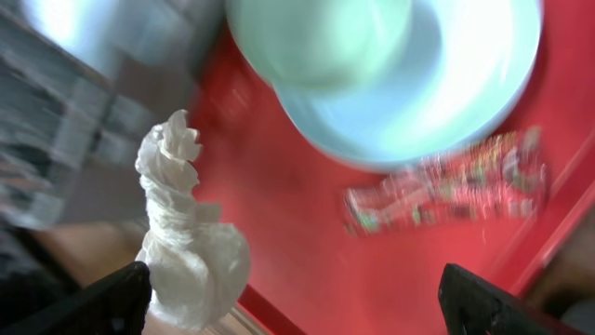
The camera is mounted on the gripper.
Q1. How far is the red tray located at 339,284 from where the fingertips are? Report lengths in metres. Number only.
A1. 0.167

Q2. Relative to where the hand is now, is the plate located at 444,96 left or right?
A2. right

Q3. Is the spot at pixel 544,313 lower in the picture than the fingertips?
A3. yes

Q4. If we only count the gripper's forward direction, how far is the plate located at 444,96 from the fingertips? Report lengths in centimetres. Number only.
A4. 14.8

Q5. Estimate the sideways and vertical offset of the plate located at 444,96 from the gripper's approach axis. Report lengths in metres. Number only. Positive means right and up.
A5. 0.108, 0.027

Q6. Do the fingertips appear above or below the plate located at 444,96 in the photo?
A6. below

